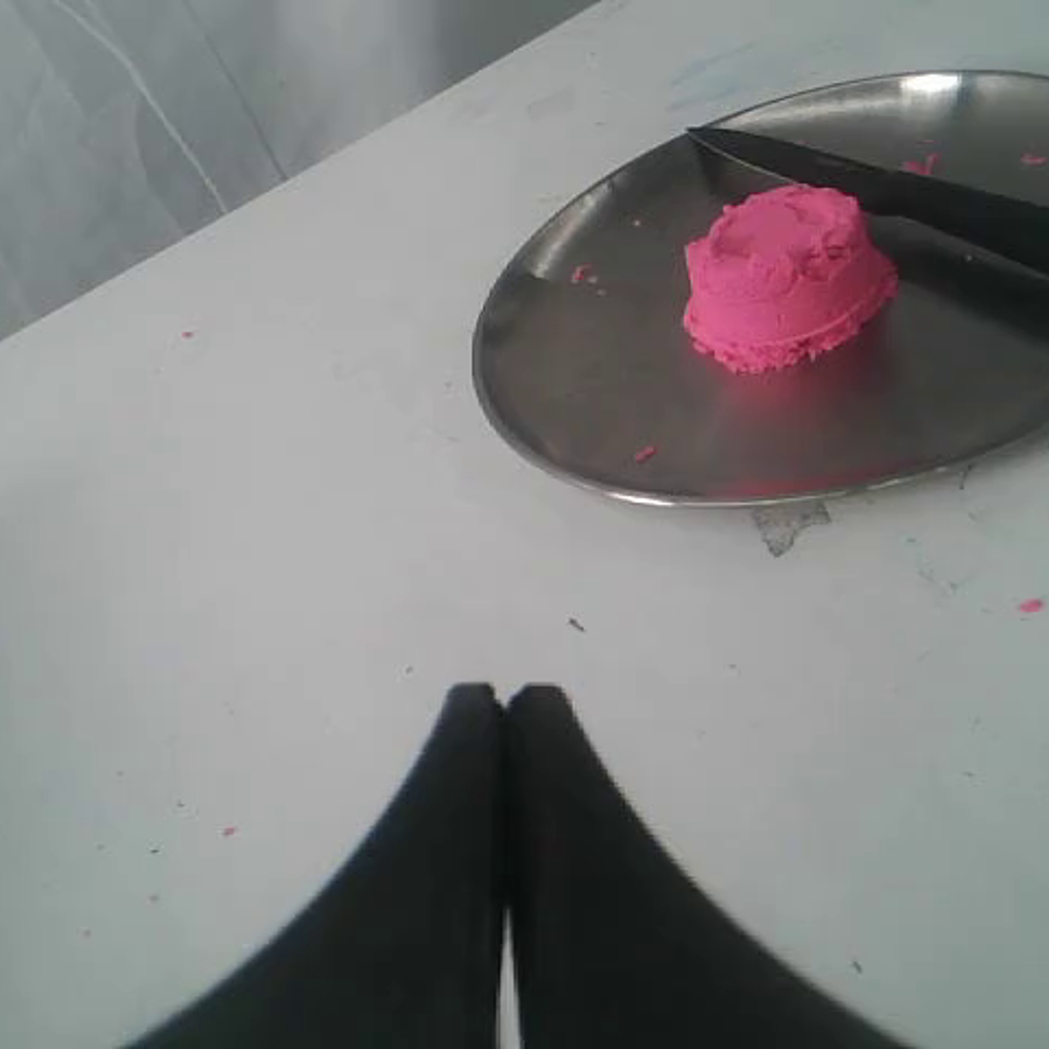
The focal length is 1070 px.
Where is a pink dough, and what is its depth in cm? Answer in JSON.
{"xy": [790, 276], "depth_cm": 36.3}
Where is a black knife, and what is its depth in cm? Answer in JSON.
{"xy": [956, 213], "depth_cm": 36.8}
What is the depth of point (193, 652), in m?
0.396
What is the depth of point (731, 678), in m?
0.302
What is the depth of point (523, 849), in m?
0.086
